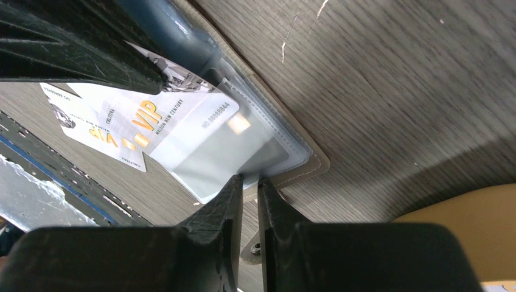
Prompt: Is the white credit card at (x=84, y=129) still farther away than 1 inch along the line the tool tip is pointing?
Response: yes

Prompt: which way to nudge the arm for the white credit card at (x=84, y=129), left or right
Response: left

